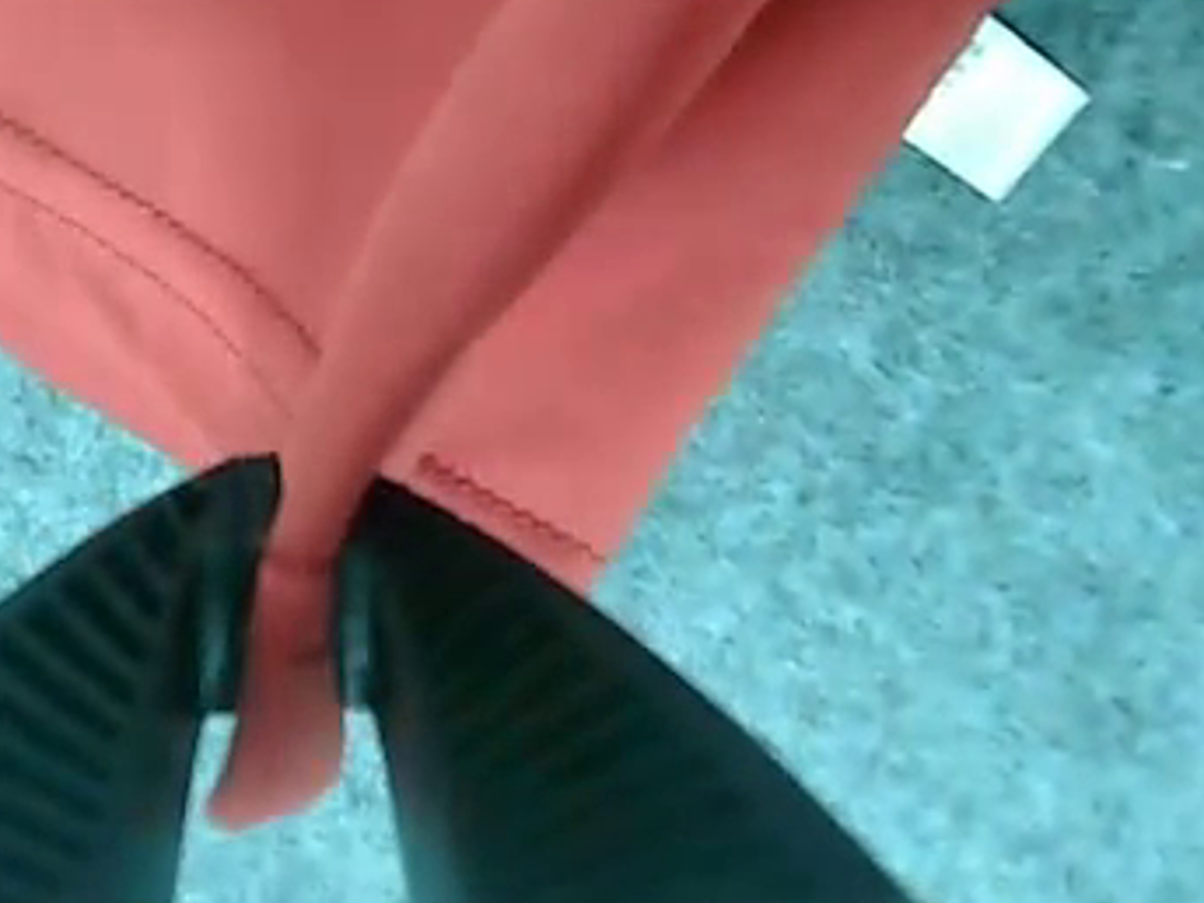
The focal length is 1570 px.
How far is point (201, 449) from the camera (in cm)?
18.1
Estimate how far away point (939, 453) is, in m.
0.176
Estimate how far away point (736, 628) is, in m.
0.187
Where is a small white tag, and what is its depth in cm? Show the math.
Position in the image: (1006, 103)
Edge pixels: (949, 171), (1042, 53)
Apparent size = √((1042 − 949)² + (171 − 53)²) = 150 px
Actual size ≈ 1.5 cm
Depth = focal length × actual size / apparent size = 1570 × 1.5 / 150 = 15.7 cm
